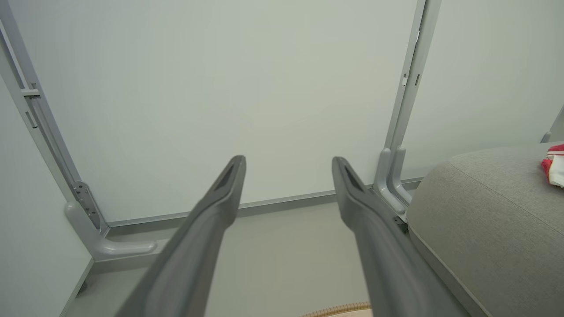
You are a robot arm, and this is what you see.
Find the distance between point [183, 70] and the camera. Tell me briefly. 0.517 m or so.
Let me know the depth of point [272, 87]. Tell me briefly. About 0.591 m.
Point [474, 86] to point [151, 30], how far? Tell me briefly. Roughly 1.035 m.
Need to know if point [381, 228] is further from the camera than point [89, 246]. nope
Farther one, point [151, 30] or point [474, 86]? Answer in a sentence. Point [474, 86] is the more distant one.
